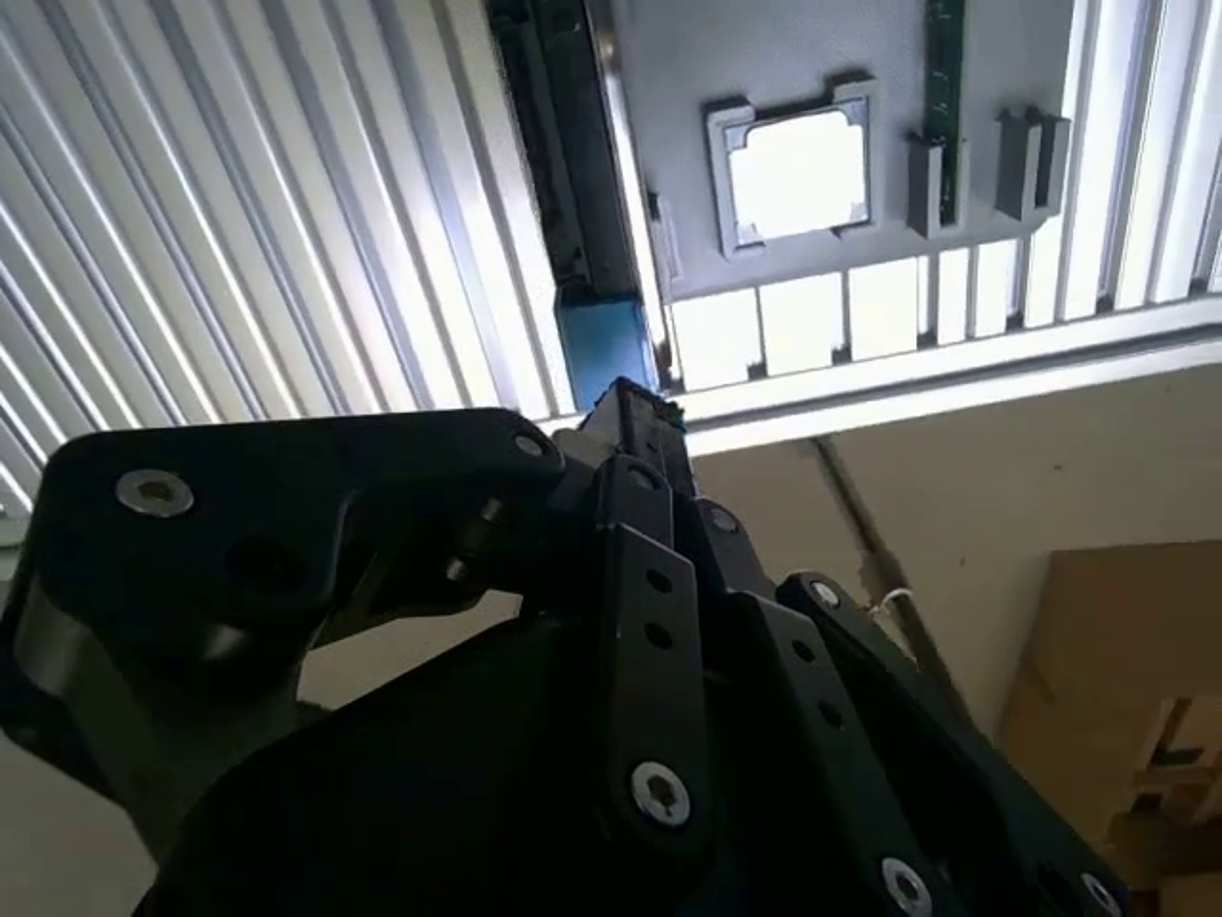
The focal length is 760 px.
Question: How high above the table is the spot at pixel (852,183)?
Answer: 1.9cm

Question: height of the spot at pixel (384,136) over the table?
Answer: 0.0cm

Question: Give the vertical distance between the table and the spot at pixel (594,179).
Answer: 15.3cm

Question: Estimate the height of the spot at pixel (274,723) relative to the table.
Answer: 27.4cm

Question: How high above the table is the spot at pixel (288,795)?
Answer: 28.4cm

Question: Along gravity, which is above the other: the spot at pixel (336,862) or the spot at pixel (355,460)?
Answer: the spot at pixel (336,862)

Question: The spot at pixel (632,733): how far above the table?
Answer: 27.3cm

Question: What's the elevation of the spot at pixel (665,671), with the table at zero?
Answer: 26.3cm

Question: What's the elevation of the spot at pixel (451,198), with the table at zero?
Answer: 0.0cm

